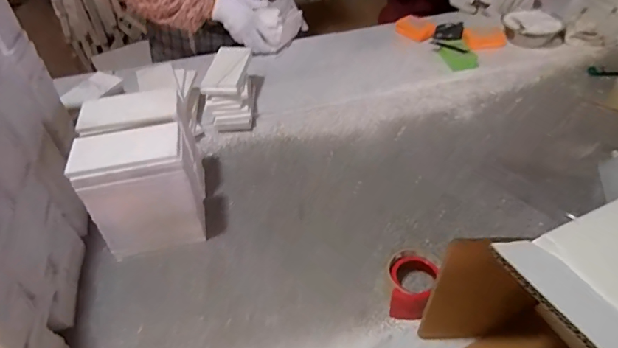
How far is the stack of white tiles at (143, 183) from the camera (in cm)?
67.6
